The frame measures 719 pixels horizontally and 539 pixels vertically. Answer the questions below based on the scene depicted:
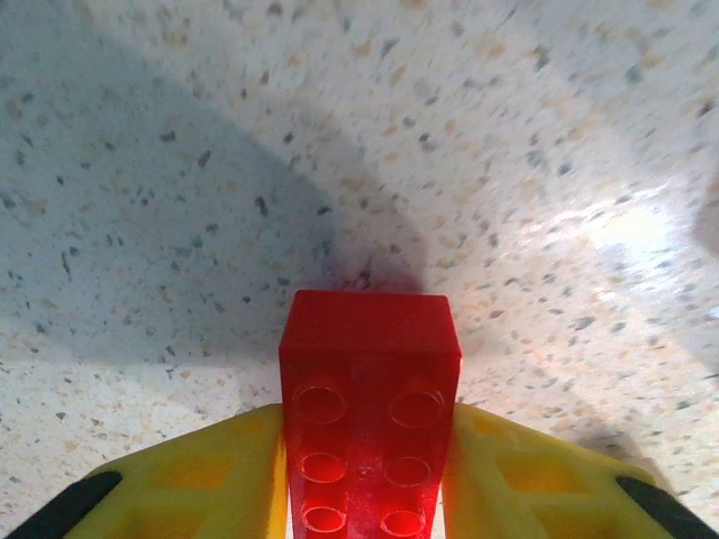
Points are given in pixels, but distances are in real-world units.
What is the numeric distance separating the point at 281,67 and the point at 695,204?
8.6 centimetres

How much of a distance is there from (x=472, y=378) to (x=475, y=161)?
0.06 metres

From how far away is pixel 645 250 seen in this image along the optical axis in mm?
92

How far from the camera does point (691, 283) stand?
9.5 centimetres

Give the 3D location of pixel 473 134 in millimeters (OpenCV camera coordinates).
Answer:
(22, -25, 83)

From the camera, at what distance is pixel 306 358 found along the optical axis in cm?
7.5

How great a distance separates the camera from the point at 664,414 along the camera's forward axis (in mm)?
113

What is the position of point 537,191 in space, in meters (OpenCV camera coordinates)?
(0.036, -0.015, 0.087)

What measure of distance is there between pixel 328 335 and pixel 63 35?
0.233ft

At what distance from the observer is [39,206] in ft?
0.30

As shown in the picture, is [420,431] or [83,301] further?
[83,301]

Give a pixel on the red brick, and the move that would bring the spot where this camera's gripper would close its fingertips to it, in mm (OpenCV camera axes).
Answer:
(369, 371), offset (0, -17, -18)

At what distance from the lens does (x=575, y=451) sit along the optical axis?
0.225 feet

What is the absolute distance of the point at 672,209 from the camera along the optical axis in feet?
0.29

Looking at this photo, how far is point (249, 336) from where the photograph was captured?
0.345ft

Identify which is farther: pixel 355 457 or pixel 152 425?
pixel 152 425

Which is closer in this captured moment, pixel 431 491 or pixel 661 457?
pixel 431 491
